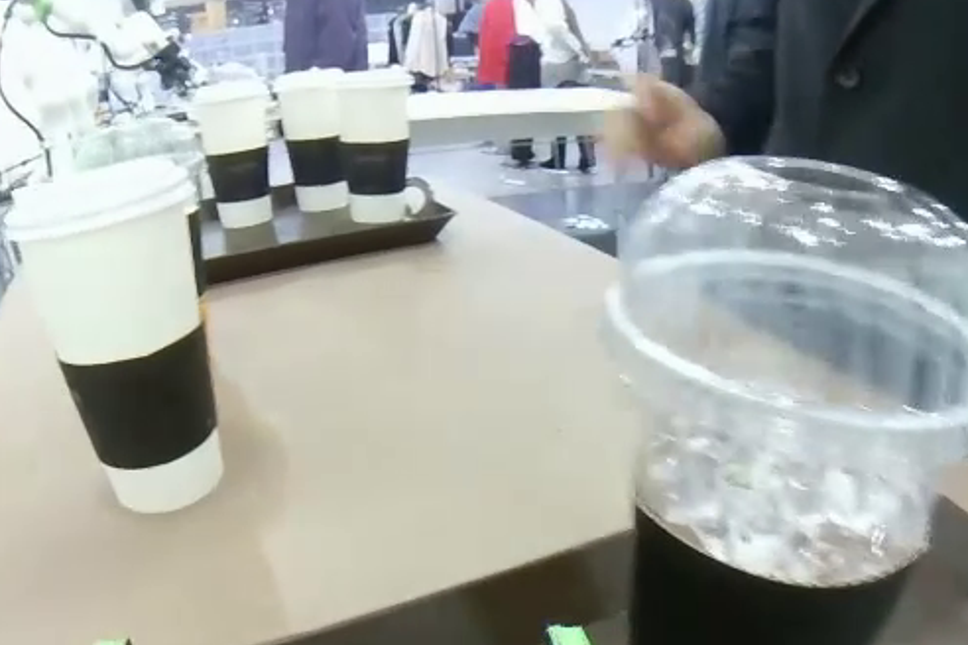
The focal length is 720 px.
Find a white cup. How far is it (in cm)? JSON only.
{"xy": [372, 95], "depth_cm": 68.2}
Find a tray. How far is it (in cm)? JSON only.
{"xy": [347, 238], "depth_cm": 67.2}
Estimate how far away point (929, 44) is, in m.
0.34
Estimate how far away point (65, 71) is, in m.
2.09
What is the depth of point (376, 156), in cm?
72.6
